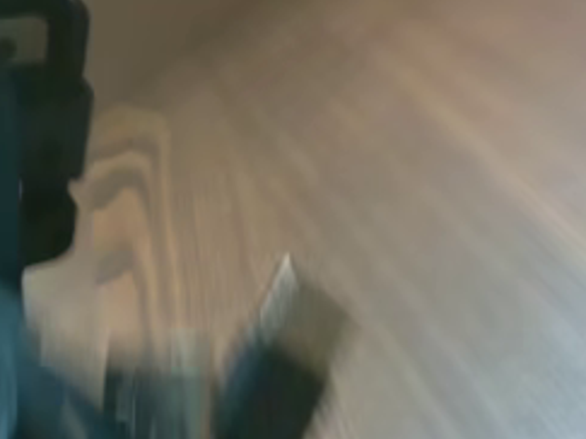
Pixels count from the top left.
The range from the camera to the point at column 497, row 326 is 36.3cm.
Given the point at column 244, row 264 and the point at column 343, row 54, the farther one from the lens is the point at column 343, row 54.
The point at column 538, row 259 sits 38.0cm from the camera.
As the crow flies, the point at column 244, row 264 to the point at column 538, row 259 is 19.6cm.
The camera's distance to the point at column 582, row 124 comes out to 43.1cm.
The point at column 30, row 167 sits 17.6cm from the camera.
